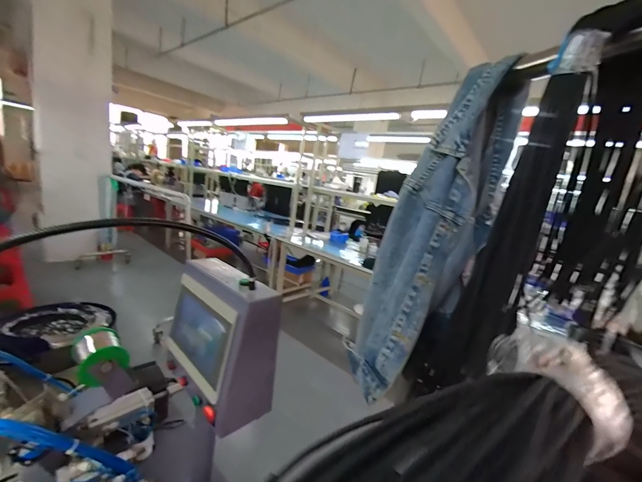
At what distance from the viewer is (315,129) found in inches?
95.30

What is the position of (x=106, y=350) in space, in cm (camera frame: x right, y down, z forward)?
(-34.4, 17.6, 46.4)

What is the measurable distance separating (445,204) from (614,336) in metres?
1.25

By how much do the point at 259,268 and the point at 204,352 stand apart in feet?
7.33

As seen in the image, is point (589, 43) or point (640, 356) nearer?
point (589, 43)

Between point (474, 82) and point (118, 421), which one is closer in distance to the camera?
point (474, 82)

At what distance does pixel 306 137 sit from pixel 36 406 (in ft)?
7.64

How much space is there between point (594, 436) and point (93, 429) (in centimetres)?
72.6

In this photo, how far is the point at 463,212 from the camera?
50.0 centimetres

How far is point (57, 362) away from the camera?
0.69 metres

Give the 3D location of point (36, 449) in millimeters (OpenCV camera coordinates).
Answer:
(-403, 295, 410)

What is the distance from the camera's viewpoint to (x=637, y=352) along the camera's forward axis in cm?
123.0

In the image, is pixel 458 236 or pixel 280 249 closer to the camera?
pixel 458 236

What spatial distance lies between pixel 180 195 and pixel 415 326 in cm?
213.2

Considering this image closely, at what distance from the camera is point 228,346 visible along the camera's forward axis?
43.6cm

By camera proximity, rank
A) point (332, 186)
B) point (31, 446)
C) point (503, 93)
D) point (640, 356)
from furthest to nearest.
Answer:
point (332, 186) → point (640, 356) → point (503, 93) → point (31, 446)

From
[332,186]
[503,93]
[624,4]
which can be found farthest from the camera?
[332,186]

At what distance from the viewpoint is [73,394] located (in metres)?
0.48

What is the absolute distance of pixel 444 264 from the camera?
51.2cm

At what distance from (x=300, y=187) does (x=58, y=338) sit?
2.17m

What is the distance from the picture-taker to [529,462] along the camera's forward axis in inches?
6.45

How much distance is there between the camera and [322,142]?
102.20 inches

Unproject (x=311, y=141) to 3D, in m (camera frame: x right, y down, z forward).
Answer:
(-0.085, -0.851, 2.488)
